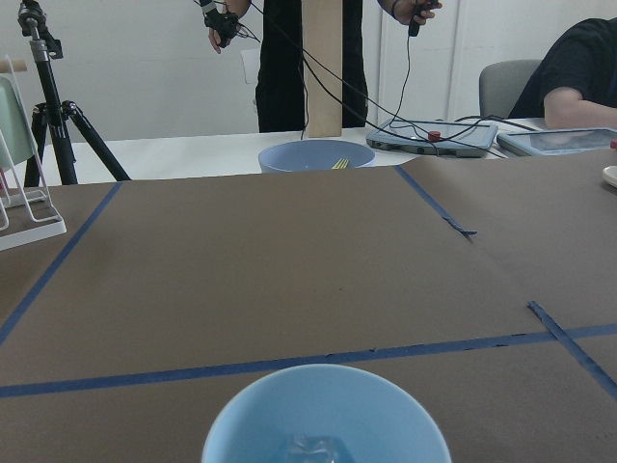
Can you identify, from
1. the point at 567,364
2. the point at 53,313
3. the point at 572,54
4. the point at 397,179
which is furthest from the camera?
the point at 572,54

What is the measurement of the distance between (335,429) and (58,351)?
0.705ft

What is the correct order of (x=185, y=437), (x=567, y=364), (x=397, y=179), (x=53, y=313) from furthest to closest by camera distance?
(x=397, y=179) > (x=53, y=313) > (x=567, y=364) > (x=185, y=437)

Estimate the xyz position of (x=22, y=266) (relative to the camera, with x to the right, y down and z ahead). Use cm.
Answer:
(-27.1, 3.1, 42.3)

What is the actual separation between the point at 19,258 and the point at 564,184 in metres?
0.64

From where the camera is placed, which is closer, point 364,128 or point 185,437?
point 185,437

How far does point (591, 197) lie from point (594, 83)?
937 millimetres

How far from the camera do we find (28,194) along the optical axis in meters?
0.57

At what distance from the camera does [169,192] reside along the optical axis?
1.937 ft

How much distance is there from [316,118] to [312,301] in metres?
0.93

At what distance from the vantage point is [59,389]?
28.2 centimetres

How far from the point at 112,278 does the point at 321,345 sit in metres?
0.21

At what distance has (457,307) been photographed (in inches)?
13.76

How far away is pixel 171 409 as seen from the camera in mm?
266

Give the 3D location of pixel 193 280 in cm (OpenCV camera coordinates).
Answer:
(-10.2, 4.1, 39.5)

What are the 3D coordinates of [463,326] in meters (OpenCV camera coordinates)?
(0.113, 0.068, 0.329)

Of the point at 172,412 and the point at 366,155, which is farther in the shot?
the point at 366,155

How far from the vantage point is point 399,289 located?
0.37 meters

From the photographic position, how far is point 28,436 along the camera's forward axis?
251 millimetres

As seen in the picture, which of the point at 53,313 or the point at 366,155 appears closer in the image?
the point at 53,313

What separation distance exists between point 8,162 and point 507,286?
509mm

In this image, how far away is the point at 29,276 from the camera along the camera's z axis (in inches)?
15.99

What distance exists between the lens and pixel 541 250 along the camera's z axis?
428 mm
